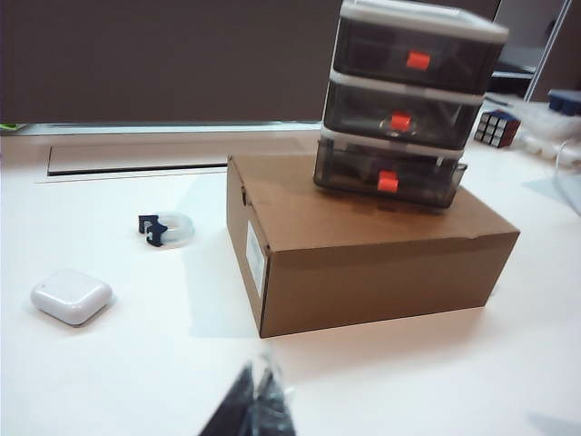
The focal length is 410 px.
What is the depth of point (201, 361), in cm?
31.6
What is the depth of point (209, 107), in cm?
69.4
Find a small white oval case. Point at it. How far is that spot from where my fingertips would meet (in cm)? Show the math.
Where the fingertips would meet: at (257, 384), depth: about 9.5 cm
Small white oval case: at (69, 295), depth: about 33.0 cm
Forward = object depth - fingertip depth = 33.0 - 9.5 = 23.5 cm
Right of the fingertips: about -17.3 cm
Down from the fingertips: about 2.3 cm
Total distance = sqrt(forward^2 + right^2 + down^2) = sqrt(23.5^2 + (-17.3)^2 + 2.3^2) = 29.3 cm
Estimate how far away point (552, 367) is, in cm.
35.9
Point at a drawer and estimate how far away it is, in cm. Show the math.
Pixel: (420, 44)
Edge pixels: (338, 31), (498, 56)
Size in the image = sqrt((498 - 338)^2 + (56 - 31)^2) = 162 px
Physical size: about 12.6 cm
Distance from the camera = focal length * physical size / size in the image = 410 * 12.6 / 162 = 31.9 cm
